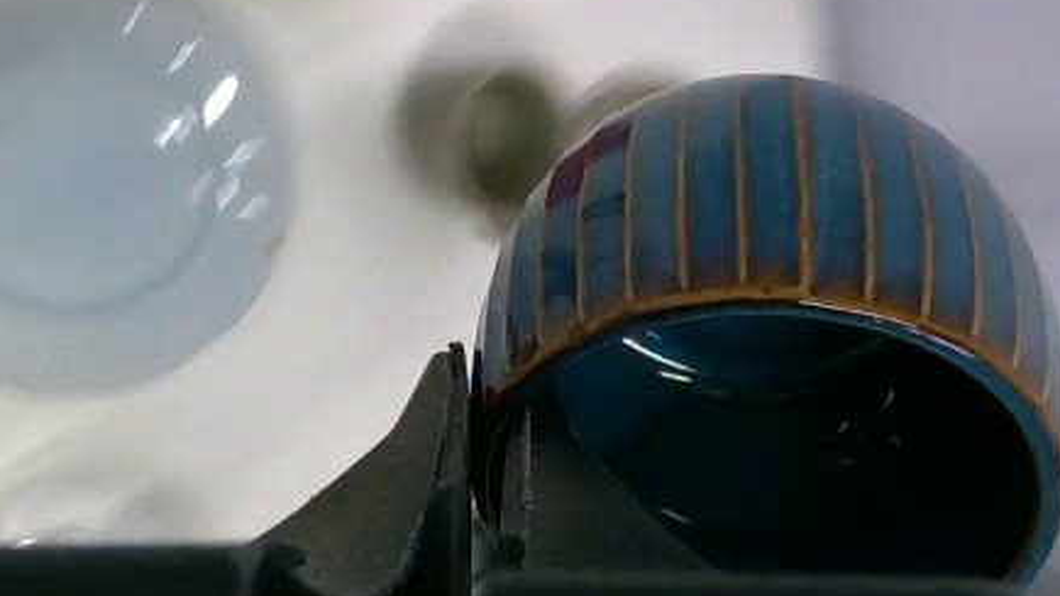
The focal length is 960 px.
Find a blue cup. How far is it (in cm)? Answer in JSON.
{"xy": [770, 294], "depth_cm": 10.4}
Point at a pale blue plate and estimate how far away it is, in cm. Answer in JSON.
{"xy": [64, 169], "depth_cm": 32.9}
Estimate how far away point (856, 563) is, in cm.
14.4
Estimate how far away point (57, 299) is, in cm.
33.4
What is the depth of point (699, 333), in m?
0.159
